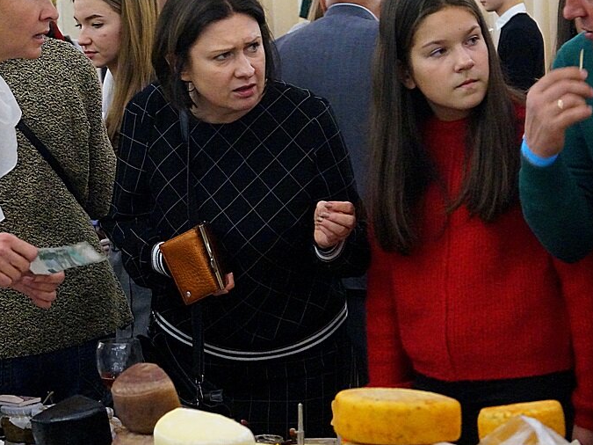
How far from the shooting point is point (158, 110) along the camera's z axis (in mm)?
2642

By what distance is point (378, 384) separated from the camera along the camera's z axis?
2.33 metres

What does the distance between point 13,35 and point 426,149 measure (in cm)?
81

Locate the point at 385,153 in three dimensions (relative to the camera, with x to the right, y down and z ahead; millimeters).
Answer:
(172, -133, 2304)

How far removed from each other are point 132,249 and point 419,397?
1294 mm

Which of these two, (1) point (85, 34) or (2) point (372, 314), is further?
(1) point (85, 34)

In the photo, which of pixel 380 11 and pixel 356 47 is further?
pixel 356 47

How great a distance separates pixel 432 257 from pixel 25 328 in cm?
94

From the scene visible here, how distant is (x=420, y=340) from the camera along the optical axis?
2.26m

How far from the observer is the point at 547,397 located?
225 centimetres

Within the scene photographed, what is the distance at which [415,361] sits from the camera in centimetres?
232

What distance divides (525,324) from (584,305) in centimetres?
11

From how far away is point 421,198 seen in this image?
2278 millimetres

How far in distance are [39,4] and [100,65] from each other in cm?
131

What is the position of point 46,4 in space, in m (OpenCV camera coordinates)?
(-0.45, -0.39, 2.12)

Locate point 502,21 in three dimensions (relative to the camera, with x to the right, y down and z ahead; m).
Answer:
(1.24, -1.21, 7.16)

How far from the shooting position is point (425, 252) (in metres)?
2.26

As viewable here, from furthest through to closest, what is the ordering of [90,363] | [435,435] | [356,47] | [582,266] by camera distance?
[356,47]
[90,363]
[582,266]
[435,435]

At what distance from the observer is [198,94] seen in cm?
261

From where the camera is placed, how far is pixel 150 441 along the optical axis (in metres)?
1.63

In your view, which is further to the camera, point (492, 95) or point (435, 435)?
point (492, 95)

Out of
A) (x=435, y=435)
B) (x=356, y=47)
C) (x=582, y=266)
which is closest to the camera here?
(x=435, y=435)

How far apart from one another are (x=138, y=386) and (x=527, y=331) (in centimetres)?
85
